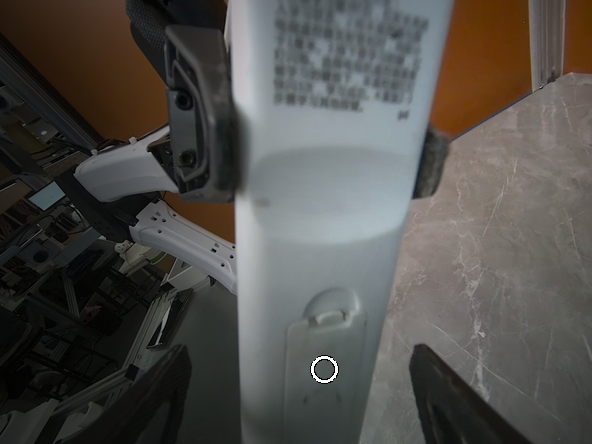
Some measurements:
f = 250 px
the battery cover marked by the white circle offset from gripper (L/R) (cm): right by 0.7
